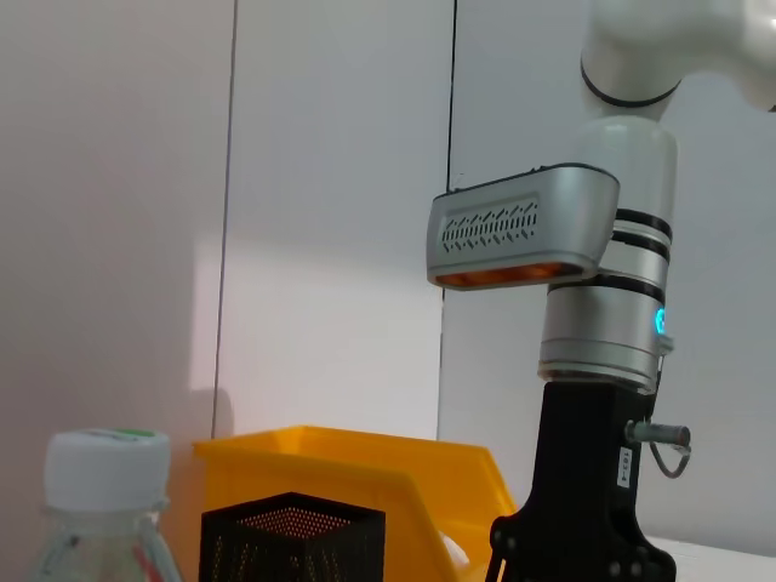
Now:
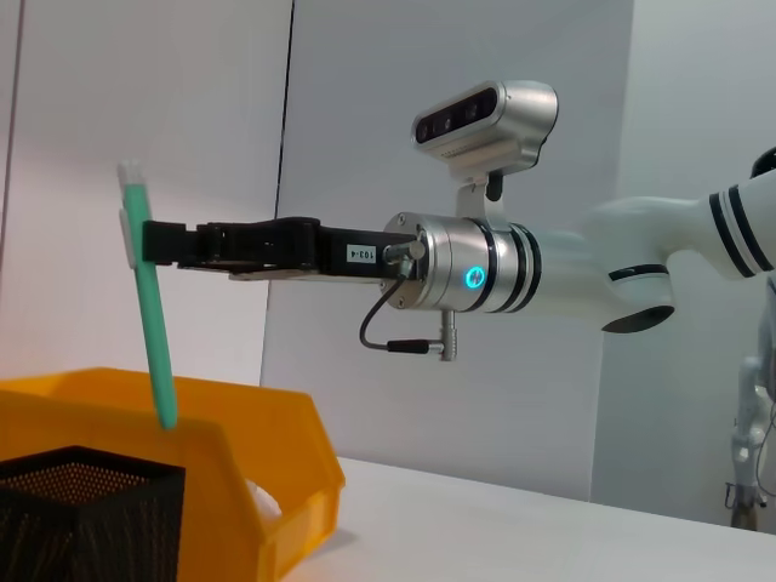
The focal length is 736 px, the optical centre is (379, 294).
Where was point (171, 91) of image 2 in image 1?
[352, 178]
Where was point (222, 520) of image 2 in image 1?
[416, 562]
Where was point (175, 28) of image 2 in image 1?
[353, 123]
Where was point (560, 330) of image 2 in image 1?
[748, 378]
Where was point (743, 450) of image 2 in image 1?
out of view
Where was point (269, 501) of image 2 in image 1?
[457, 547]
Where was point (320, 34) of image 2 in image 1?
[482, 108]
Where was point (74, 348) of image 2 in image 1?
[281, 408]
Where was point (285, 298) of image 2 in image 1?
[460, 356]
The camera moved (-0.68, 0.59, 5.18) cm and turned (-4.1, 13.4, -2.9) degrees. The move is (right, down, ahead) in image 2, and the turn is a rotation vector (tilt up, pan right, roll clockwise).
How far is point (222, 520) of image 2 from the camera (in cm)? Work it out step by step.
Same point in image 1: (416, 562)
Lens distortion: small
Without the rotation = (416, 562) rotated by (4.1, -13.4, 2.9) degrees = (231, 505)
Disparity in y = 505 - 520 = -15 px
Pixels from centre = 505 - 294 = 211 px
Depth = (focal length * move down - pixels from centre * move ahead) / disparity = (736 * 0.59 - 211 * 5.18) / (-15) = (434.24 - 1092.98) / (-15) = -658.74 / (-15) = 43.9 cm
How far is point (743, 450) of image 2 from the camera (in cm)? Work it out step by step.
Same point in image 1: out of view, so can't triangulate
Estimated depth ≈ 217.1 cm
